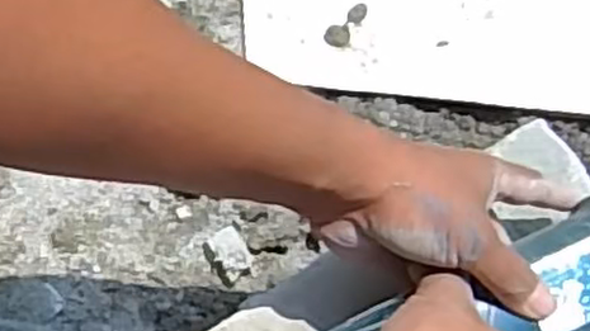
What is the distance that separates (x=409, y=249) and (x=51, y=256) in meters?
0.26

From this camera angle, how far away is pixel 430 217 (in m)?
0.40

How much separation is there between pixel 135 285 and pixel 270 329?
0.12 metres

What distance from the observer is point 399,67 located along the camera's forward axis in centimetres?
60.4

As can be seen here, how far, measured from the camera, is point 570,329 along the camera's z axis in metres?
0.43

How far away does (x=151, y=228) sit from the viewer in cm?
57.6

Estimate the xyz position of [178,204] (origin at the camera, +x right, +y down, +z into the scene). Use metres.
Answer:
(-0.077, 0.026, 0.582)

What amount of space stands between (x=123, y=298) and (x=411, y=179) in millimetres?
241

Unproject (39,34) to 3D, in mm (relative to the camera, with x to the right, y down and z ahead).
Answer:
(-78, -40, 268)

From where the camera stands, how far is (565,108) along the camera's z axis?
60.1 cm

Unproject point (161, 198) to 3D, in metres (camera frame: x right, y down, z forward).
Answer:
(-0.088, 0.022, 0.582)

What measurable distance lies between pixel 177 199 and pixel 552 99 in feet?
0.85

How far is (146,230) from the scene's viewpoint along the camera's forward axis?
1.889 ft

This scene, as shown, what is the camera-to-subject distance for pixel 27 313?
0.54 metres

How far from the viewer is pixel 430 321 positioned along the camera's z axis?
0.39 m

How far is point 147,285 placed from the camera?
56.5cm
